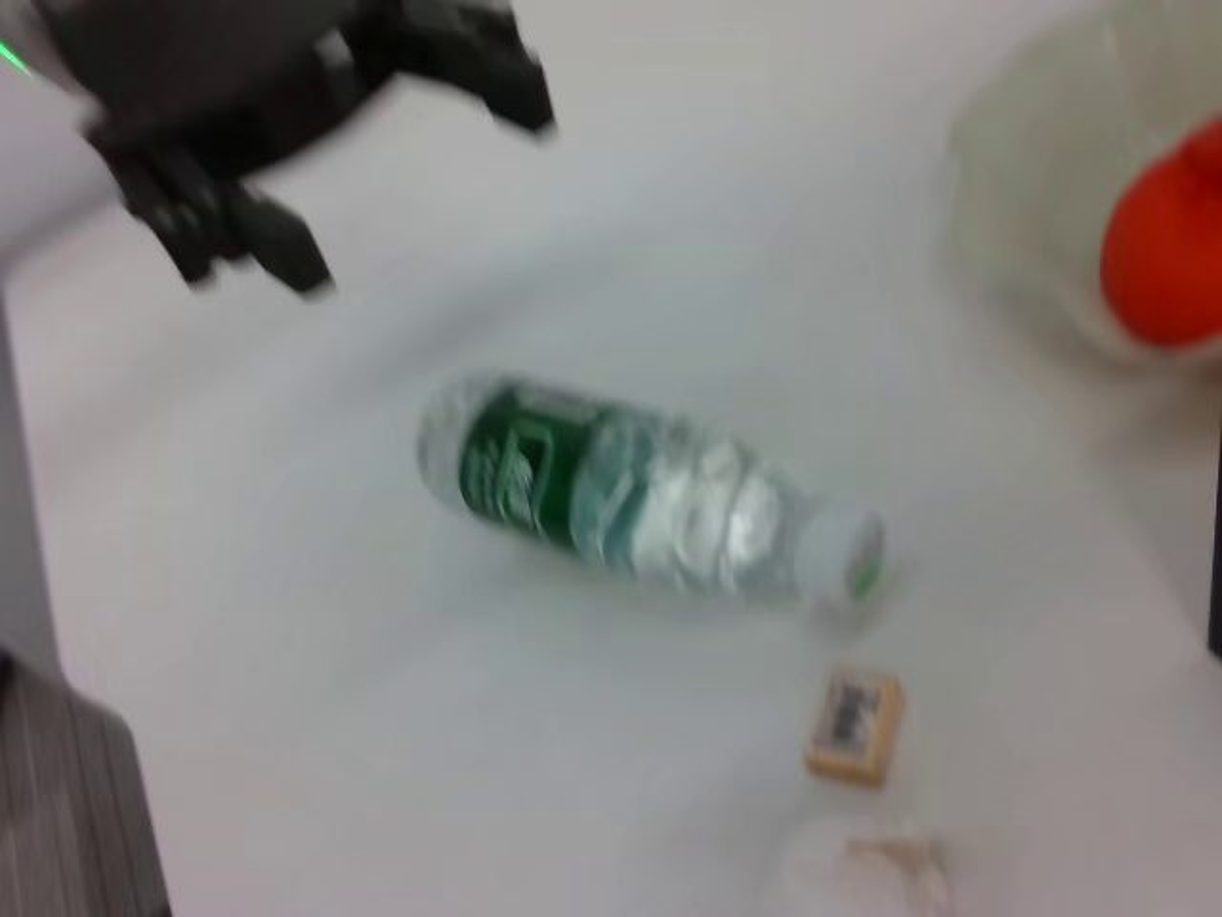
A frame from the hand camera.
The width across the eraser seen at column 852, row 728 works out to 0.023 m.
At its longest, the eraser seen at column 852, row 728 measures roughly 0.034 m.
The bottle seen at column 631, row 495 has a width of 0.057 m.
